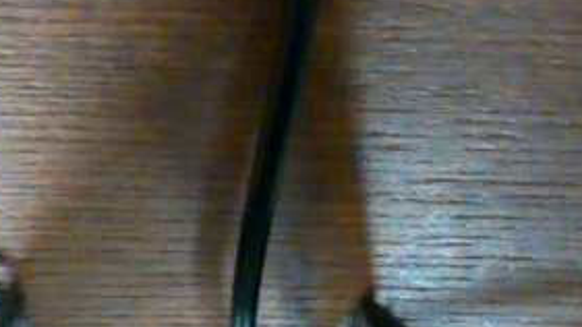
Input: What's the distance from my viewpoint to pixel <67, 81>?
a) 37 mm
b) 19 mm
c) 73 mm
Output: c
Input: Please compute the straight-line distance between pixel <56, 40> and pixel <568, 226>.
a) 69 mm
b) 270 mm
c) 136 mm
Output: a
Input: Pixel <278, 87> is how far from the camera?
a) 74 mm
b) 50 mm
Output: a
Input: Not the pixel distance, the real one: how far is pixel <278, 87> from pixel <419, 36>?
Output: 16 mm
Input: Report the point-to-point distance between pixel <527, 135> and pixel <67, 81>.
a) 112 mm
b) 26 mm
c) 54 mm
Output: c
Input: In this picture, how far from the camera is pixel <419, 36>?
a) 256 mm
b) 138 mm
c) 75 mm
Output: c
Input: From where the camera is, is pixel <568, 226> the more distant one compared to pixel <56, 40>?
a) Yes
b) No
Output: a
